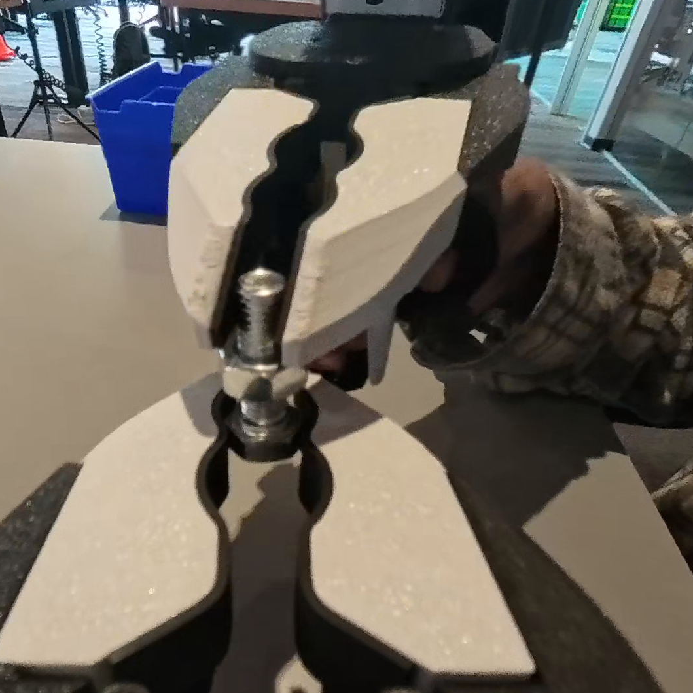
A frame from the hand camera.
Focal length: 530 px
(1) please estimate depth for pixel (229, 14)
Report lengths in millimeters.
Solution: 1714 mm
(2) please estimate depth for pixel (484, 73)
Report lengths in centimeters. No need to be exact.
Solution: 17 cm
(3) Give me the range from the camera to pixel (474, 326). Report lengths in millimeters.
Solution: 246 mm
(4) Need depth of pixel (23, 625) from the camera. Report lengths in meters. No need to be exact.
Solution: 0.06 m
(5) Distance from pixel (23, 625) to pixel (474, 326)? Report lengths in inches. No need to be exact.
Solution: 8 in
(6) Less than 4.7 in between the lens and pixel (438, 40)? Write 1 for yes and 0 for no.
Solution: 0
